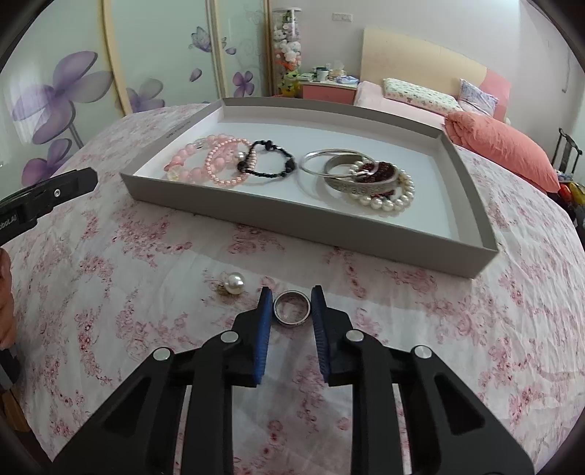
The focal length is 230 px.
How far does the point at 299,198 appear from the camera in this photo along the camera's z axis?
18.3cm

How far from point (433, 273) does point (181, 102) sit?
4.673ft

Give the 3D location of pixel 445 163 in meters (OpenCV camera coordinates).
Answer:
(0.180, -0.086, 0.210)

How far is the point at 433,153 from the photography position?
0.772 ft

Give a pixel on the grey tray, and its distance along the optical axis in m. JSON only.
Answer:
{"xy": [303, 223], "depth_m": 0.140}

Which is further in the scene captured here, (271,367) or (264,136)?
(264,136)

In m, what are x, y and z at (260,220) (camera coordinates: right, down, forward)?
(-0.022, -0.012, 0.153)

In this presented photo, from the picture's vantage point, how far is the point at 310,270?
14.1 centimetres

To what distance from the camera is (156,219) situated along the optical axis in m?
0.174

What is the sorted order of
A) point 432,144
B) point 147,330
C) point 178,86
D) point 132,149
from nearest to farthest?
point 147,330
point 432,144
point 132,149
point 178,86

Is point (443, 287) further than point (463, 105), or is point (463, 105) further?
point (463, 105)

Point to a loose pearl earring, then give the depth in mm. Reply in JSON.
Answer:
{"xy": [233, 283], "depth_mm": 125}

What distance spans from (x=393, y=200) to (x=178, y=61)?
4.534 ft

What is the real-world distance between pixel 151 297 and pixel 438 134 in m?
0.352

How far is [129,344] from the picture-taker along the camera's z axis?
0.105 metres

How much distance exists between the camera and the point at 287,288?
13.4 cm

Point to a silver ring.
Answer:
[293, 308]

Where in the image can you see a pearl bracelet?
[388,196]

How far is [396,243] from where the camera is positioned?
12.6cm

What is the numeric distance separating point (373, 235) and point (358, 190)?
0.176 ft

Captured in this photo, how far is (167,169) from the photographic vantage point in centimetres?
20.2
